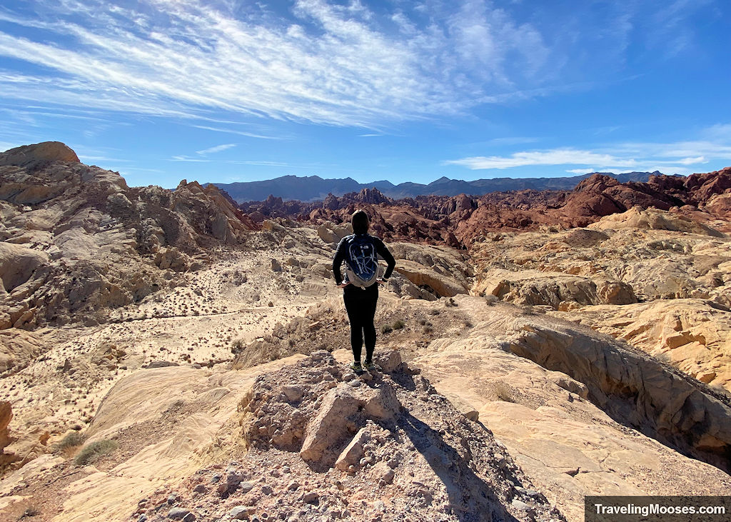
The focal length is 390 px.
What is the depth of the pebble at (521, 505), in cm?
280.3
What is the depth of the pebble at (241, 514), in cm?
237.7
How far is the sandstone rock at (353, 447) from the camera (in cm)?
279.9
